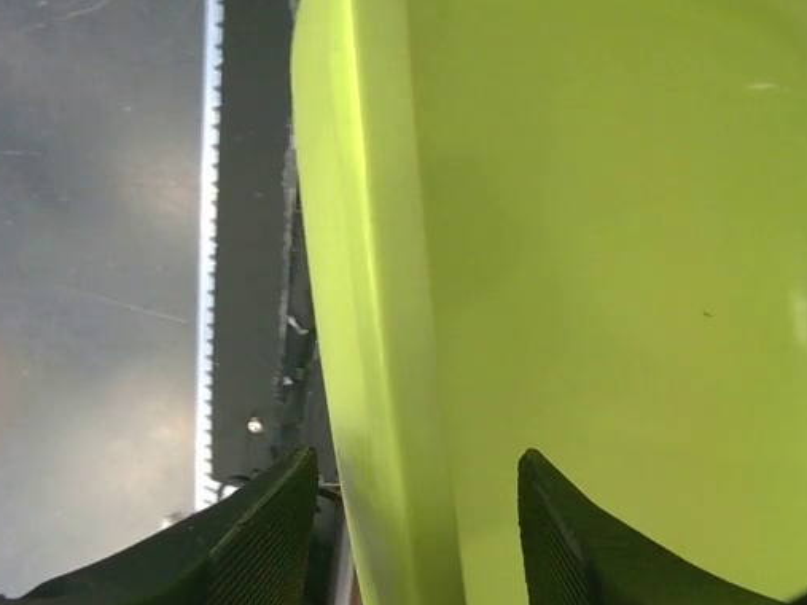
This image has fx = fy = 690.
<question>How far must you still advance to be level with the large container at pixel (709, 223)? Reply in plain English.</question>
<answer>About 117 millimetres along the axis.</answer>
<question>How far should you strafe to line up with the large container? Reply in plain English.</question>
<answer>That's 100 millimetres right.</answer>
